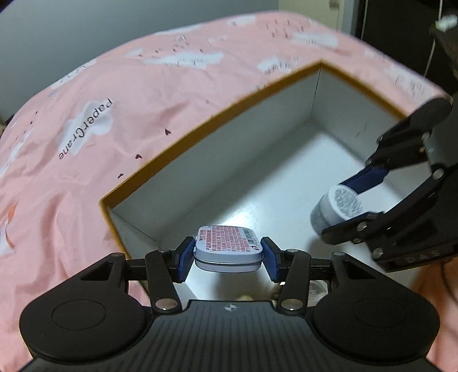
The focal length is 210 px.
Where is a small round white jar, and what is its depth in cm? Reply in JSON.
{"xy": [338, 206], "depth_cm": 15.3}
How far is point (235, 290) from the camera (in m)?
0.211
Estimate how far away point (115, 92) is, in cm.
37.6
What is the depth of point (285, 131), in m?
0.286
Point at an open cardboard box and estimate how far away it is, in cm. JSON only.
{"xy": [183, 140], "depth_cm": 17.4}
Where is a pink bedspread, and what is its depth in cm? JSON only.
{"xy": [137, 85], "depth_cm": 38.4}
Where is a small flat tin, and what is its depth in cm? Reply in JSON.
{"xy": [228, 252], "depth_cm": 12.0}
